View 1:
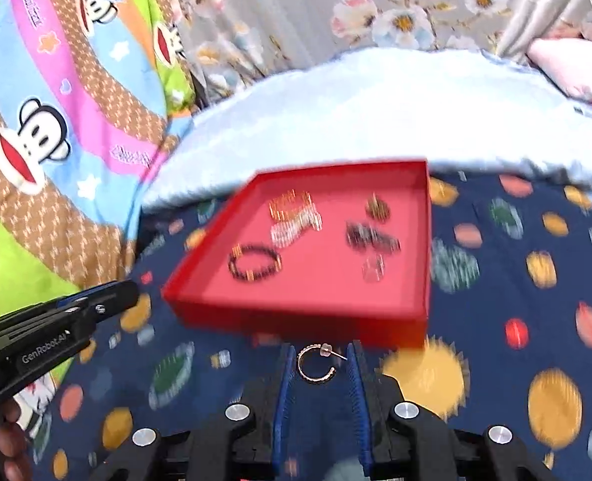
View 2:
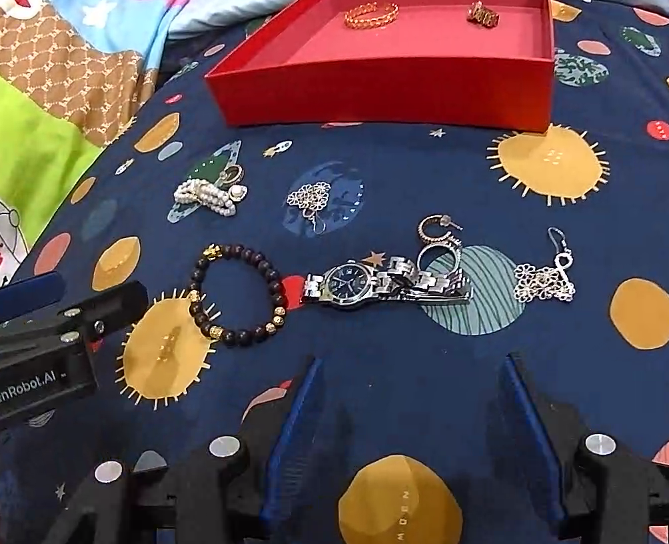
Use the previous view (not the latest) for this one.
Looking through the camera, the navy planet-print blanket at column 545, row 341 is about 176 millimetres away.
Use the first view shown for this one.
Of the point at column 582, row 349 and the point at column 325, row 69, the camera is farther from the point at column 325, row 69.
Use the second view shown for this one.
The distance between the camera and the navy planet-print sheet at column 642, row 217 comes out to 166 millimetres.
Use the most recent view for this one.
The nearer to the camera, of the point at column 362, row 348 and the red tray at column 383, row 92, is the point at column 362, row 348.
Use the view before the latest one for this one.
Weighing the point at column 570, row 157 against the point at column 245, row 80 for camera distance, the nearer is the point at column 570, row 157.
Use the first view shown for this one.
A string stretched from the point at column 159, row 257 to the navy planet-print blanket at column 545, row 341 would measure 490 millimetres.
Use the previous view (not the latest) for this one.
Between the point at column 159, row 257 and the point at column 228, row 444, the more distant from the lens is the point at column 159, row 257.
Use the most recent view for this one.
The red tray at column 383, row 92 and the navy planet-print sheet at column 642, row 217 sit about 167 millimetres from each other.
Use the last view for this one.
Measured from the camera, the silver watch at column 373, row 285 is 187 millimetres away.
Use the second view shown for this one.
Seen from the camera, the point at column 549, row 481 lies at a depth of 64 millimetres.
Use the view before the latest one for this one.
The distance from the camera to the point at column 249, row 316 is 246 millimetres.
